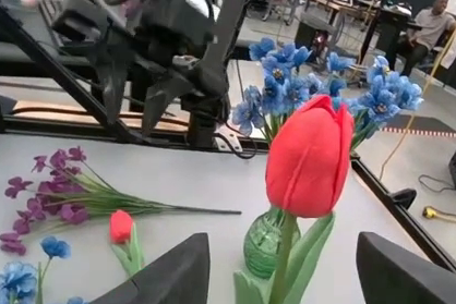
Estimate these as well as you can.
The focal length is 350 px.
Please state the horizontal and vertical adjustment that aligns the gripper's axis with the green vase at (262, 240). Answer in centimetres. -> It's 0.2cm right and 16.9cm down.
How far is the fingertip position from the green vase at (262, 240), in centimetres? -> 35.8cm, roughly.
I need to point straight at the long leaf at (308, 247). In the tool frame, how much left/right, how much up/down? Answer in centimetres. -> Shift 1.5cm right and 2.5cm down.
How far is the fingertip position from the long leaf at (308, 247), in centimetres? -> 5.4cm, roughly.
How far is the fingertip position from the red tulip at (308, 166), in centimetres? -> 3.5cm, roughly.
